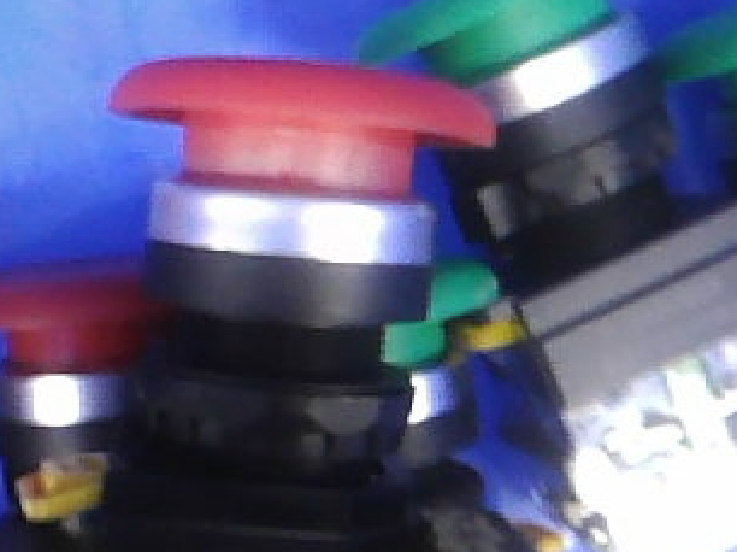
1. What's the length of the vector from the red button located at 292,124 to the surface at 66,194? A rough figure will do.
59mm.
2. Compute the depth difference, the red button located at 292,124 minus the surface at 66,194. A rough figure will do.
-49mm.
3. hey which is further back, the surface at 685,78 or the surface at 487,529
The surface at 685,78.
